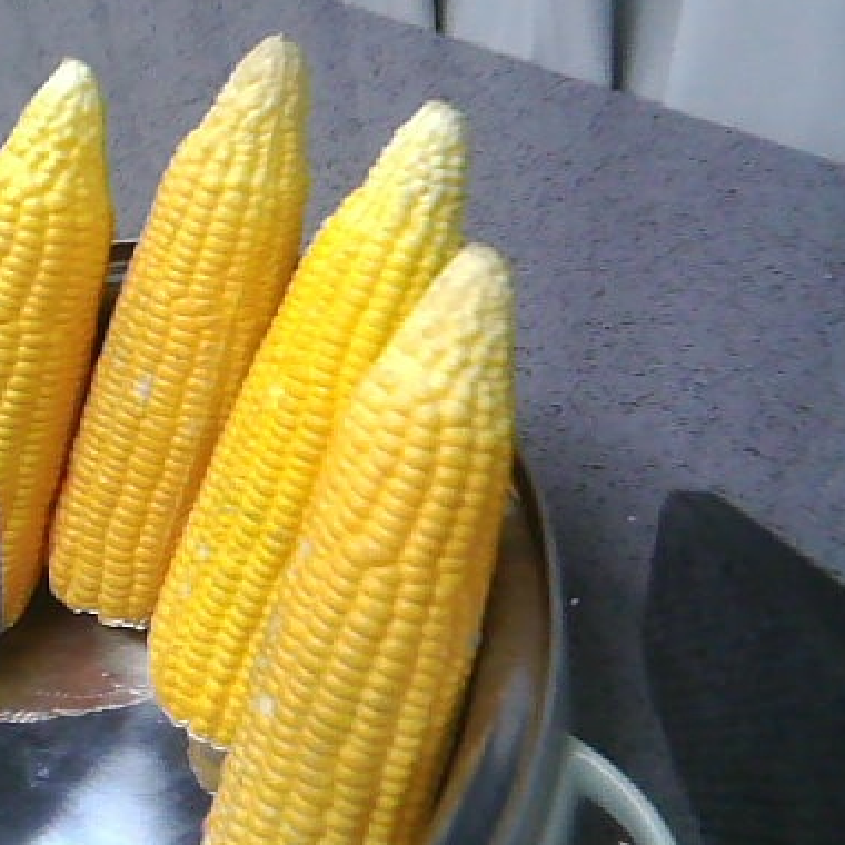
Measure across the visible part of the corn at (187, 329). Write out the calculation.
Actual size ≈ 17.3 cm
Opposite edges: (84, 609), (293, 46)
Size in pixels = √((293 - 84)² + (609 - 46)²) = 601 px
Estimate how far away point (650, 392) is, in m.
0.453
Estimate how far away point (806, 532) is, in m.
0.400
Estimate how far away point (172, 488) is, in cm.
30.7
